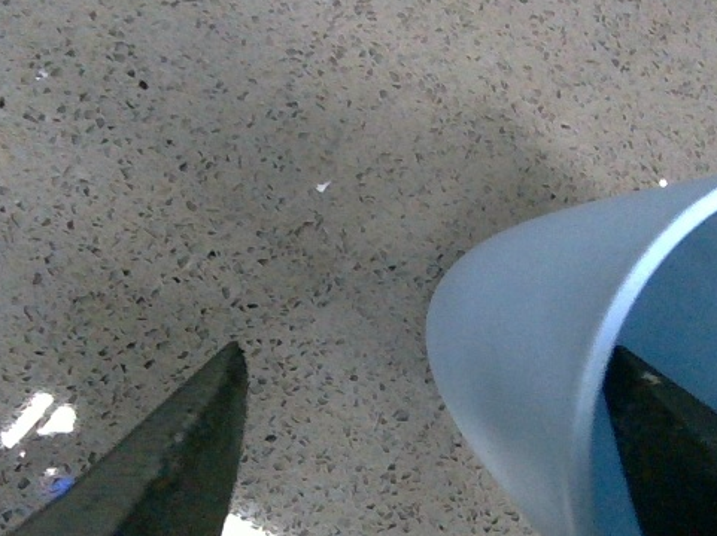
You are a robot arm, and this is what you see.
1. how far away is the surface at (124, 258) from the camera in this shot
The surface at (124, 258) sits 154 mm from the camera.
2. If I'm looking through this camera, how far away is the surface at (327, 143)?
The depth of the surface at (327, 143) is 173 mm.
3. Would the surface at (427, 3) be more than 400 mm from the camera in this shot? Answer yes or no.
no
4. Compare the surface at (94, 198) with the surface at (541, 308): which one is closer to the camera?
Looking at the surface at (94, 198) and the surface at (541, 308), the camera sits closer to the surface at (541, 308).
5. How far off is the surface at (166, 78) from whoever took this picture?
The surface at (166, 78) sits 161 mm from the camera.
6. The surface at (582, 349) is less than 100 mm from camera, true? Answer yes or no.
yes
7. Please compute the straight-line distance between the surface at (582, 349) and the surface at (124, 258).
The segment joining the surface at (582, 349) and the surface at (124, 258) has a length of 117 mm.
